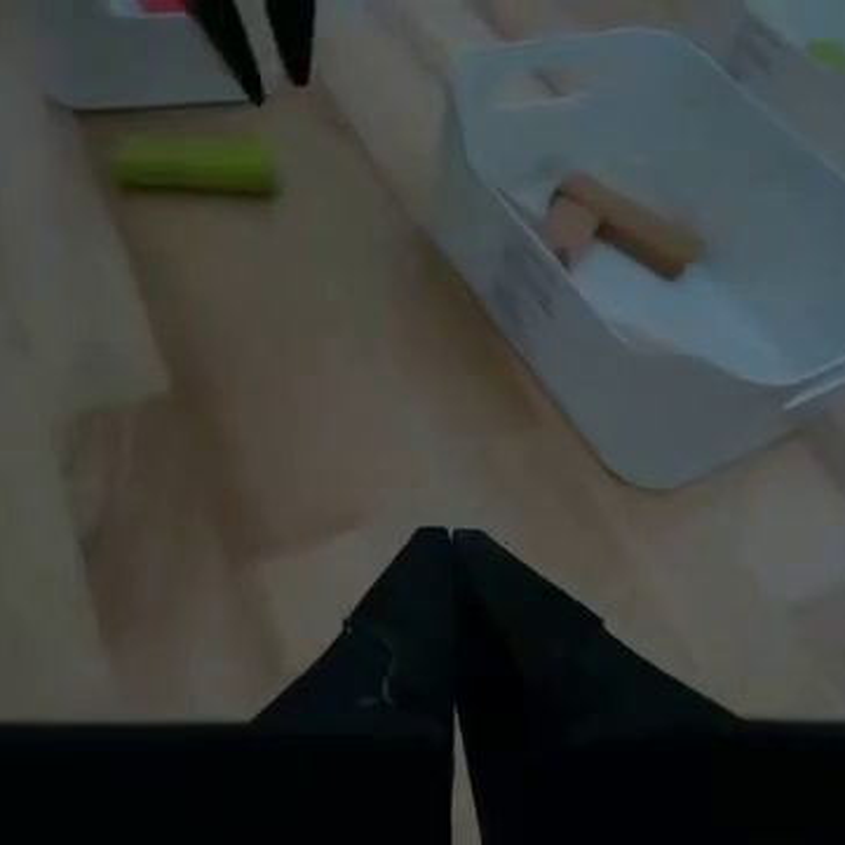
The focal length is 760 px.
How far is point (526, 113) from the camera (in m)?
0.360
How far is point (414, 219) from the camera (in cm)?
38.1
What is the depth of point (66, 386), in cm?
29.2
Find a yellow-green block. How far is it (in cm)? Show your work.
Pixel: (163, 163)
Endpoints: (113, 159), (277, 169)
Size in the image = sqrt((277 - 113)^2 + (169 - 159)^2) = 164 px
Actual size: about 7.6 cm
Distance = focal length * actual size / size in the image = 760 * 7.6 / 164 = 35.2 cm
